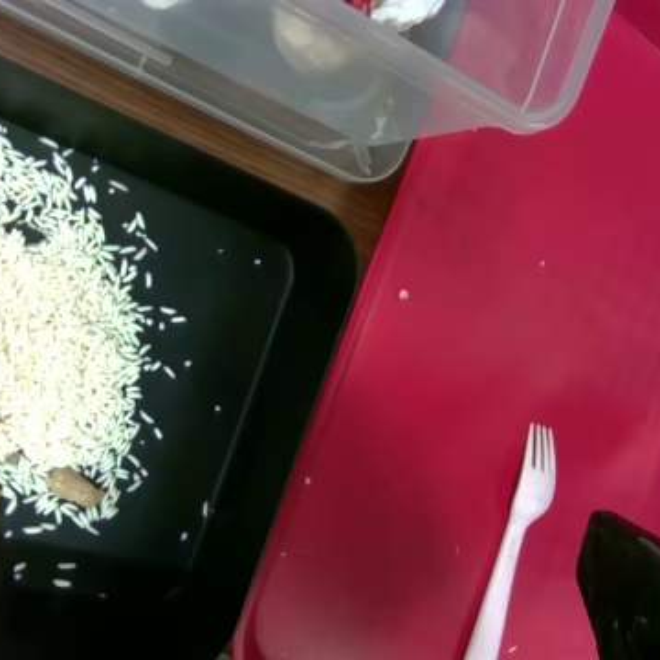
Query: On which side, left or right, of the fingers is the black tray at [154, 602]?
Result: Left
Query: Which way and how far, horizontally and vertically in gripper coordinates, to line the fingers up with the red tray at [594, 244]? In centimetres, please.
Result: 16.7 cm to the right, 3.0 cm down
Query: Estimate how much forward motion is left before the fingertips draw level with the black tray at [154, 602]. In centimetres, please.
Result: 10.3 cm
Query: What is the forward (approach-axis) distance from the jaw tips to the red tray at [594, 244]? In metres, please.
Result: 0.248 m
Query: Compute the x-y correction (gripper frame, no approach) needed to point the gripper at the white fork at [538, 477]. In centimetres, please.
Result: 13.3 cm to the right, 14.4 cm down
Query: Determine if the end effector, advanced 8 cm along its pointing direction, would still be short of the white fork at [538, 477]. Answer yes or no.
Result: Yes
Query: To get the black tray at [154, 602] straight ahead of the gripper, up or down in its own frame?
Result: Down
